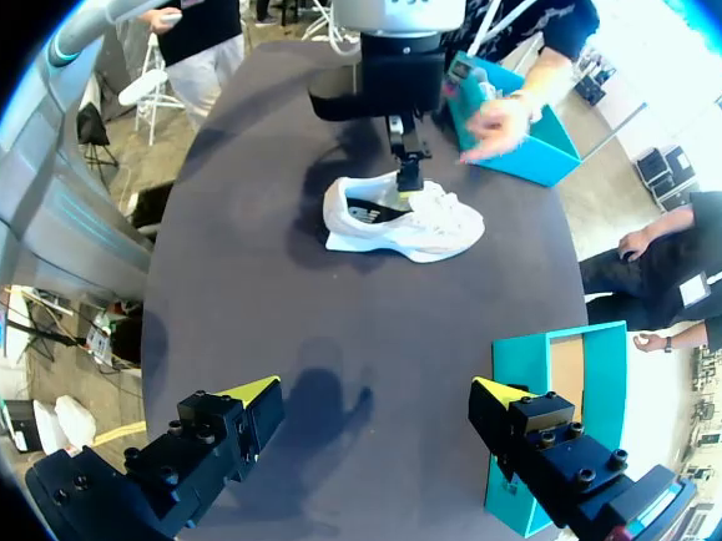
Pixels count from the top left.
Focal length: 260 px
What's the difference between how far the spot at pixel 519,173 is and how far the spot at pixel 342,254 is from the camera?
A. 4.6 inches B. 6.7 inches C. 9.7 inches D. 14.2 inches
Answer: A. 4.6 inches
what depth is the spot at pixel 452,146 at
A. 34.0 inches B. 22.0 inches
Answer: B. 22.0 inches
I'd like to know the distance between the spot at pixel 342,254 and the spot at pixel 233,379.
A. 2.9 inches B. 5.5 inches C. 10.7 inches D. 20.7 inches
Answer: C. 10.7 inches
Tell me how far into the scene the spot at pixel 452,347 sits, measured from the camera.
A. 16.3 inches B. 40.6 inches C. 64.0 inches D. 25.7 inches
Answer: A. 16.3 inches
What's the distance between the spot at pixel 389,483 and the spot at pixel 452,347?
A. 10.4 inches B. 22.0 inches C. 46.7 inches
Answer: A. 10.4 inches
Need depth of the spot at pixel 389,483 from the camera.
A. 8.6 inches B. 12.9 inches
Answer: B. 12.9 inches
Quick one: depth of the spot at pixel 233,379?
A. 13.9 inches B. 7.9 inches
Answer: A. 13.9 inches
